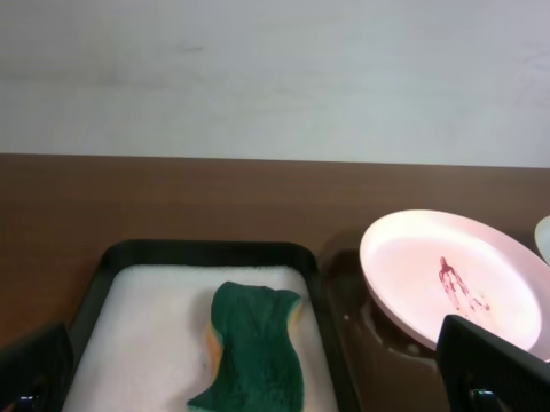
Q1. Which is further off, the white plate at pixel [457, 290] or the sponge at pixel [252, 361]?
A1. white plate

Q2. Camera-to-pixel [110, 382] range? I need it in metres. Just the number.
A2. 0.243

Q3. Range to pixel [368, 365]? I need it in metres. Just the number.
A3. 0.290

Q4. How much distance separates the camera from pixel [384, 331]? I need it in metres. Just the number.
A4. 0.322

